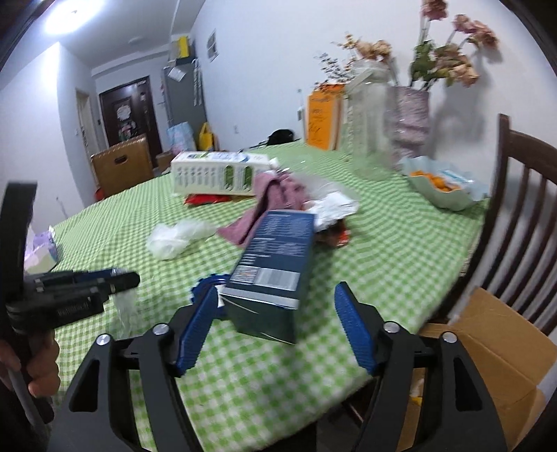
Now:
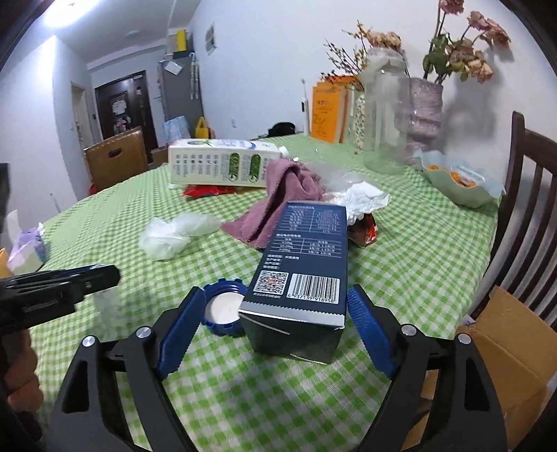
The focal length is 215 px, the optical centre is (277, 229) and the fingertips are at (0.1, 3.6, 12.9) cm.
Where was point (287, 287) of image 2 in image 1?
[257, 277]
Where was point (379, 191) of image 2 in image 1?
[349, 200]
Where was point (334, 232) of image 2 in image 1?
[302, 236]
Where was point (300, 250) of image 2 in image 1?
[271, 250]
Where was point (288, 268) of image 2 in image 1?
[259, 264]
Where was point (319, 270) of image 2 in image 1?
[284, 265]
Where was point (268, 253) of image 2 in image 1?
[245, 253]
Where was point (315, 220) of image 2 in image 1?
[288, 226]
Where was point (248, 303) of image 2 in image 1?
[227, 288]
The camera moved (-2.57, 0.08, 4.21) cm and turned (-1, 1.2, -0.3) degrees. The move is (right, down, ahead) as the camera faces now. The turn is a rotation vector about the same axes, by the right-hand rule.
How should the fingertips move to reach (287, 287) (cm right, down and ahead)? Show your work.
Match in image 1: (257, 277)
Lens distortion: small
With the camera's turn undone = (257, 277) rotated by (1, -1.2, 0.3) degrees = (252, 273)
Parallax in x = 252 - 287 = -35 px
Pixels from centre = 252 - 277 = -25 px
Depth = (focal length · move right - pixels from centre · move ahead) / parallax = (215 · (-2.57) - (-25) · 4.21) / (-35) = (-552.55 - (-105.25)) / (-35) = -447.3 / (-35) = 12.8 cm
Right of the camera = (x - centre x) · depth / focal length = (287 - 277) · 12.8 / 215 = 0.6 cm
Down from the camera = (y - centre y) · depth / focal length = (287 - 229) · 12.8 / 215 = 3.5 cm
From the fingertips = (right, down, depth) - fingertips = (0.6, 3.5, 12.8) - (0.1, 3.6, 12.9) = (0.5, -0.1, -0.1) cm
If I closed now, would that point be between the fingertips? yes
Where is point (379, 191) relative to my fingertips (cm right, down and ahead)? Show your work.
Match in image 1: (349, 200)
Lens distortion: too large to triangulate
Estimated depth ≈ 20.1 cm
Right of the camera ≈ 10.5 cm
Down from the camera ≈ -3.9 cm
From the fingertips = (right, down, depth) - fingertips = (10.5, -3.9, 20.1) - (0.1, 3.6, 12.9) = (10.4, -7.5, 7.2) cm
If I closed now, would that point be between the fingertips? no
